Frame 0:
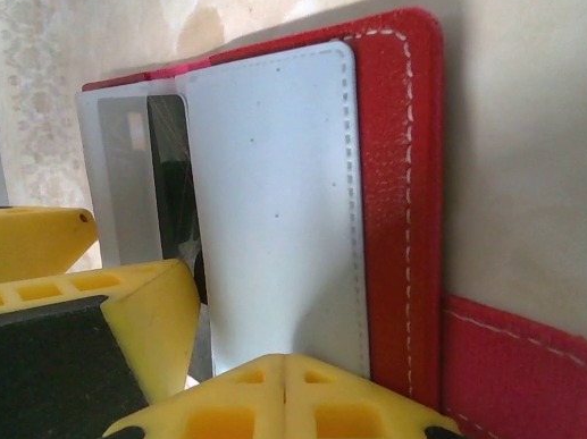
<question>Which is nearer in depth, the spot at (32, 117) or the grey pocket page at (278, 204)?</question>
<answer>the grey pocket page at (278, 204)</answer>
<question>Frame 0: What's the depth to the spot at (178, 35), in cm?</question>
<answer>around 12 cm</answer>
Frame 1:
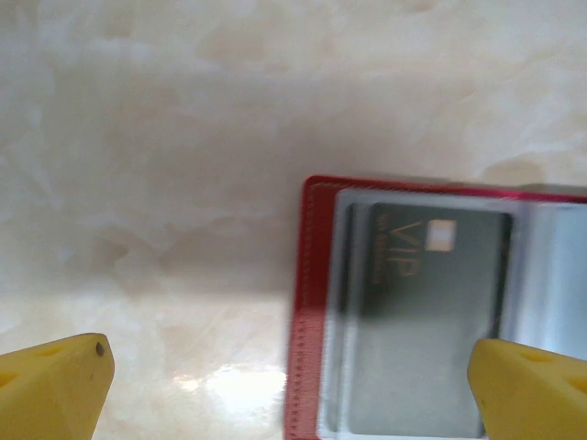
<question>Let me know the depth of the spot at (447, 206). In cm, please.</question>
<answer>around 13 cm</answer>
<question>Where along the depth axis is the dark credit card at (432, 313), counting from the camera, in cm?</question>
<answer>around 14 cm</answer>
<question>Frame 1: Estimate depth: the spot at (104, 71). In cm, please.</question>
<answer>around 13 cm</answer>
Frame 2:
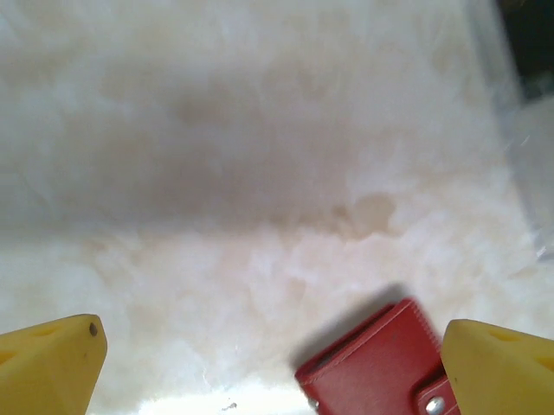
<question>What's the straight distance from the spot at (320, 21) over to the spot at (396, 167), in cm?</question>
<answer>around 10 cm</answer>
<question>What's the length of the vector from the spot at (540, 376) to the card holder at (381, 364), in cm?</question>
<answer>around 13 cm</answer>
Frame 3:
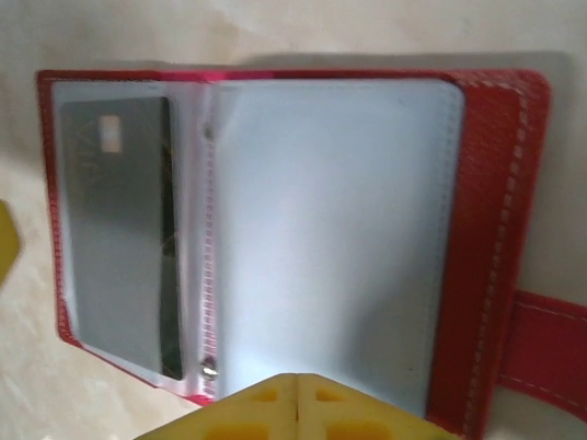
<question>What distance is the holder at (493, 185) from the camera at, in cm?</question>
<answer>around 8 cm</answer>
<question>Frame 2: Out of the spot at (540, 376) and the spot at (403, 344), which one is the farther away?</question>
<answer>the spot at (403, 344)</answer>
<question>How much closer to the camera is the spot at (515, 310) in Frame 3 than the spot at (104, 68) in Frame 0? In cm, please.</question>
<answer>9 cm</answer>
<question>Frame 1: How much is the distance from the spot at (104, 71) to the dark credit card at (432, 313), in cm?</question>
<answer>around 15 cm</answer>
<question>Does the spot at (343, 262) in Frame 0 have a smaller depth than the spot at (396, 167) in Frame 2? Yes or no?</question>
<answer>yes</answer>
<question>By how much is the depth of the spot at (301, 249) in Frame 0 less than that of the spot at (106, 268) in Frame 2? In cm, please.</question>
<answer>9 cm</answer>
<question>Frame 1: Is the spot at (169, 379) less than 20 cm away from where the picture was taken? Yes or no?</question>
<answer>yes</answer>
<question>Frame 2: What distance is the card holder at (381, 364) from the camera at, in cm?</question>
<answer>around 18 cm</answer>
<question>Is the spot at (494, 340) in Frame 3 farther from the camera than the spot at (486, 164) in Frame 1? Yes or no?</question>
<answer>no</answer>
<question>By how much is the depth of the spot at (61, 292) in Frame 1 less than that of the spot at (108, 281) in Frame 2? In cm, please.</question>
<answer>4 cm</answer>
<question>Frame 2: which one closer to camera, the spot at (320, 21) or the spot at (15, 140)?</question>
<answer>the spot at (15, 140)</answer>
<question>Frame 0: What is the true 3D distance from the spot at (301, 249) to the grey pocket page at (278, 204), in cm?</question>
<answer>around 1 cm</answer>
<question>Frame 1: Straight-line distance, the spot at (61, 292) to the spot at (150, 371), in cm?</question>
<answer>around 5 cm</answer>
